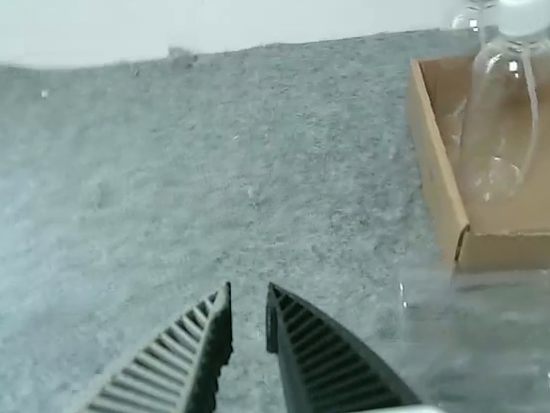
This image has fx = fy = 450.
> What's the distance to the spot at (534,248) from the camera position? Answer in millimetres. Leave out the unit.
213
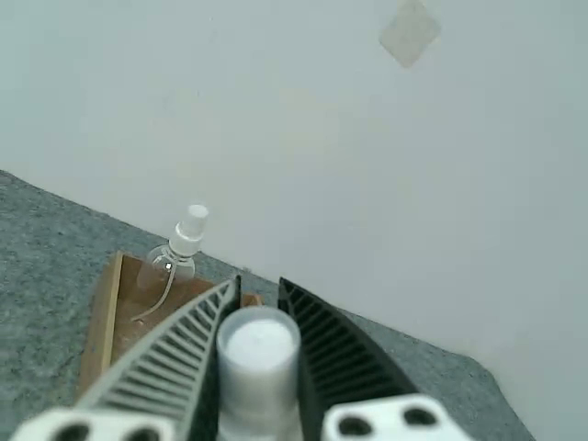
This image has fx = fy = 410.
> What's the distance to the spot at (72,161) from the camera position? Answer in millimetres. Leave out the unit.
537
